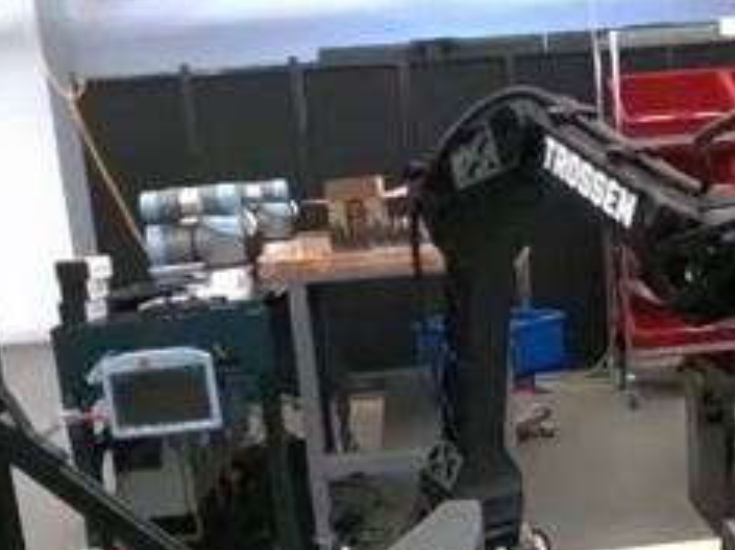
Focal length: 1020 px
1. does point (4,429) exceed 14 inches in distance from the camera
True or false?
True.
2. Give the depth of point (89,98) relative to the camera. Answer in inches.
157 inches.
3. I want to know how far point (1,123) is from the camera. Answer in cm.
508 centimetres.
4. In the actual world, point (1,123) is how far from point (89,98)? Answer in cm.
129 centimetres.
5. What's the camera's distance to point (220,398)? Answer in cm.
270 centimetres.
